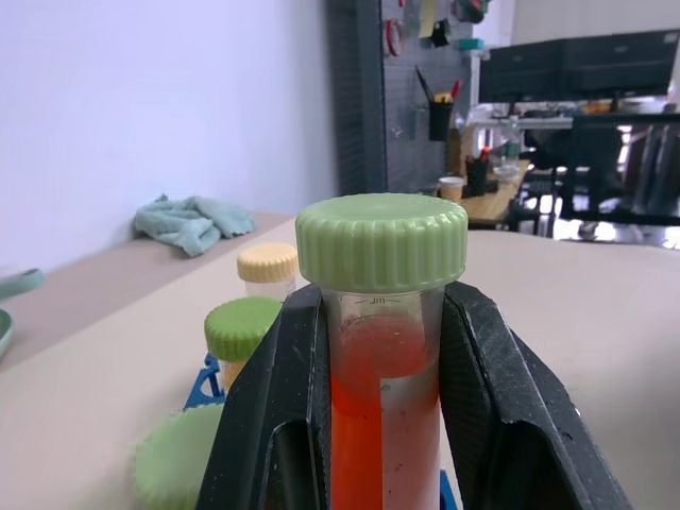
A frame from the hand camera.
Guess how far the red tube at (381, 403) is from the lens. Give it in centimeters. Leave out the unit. 8.1
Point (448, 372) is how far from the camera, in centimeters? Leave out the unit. 7.9
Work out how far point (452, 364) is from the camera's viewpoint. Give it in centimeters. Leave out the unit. 7.7
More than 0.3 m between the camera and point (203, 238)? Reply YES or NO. YES
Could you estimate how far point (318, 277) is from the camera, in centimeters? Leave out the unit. 7.4
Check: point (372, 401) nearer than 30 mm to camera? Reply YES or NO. NO
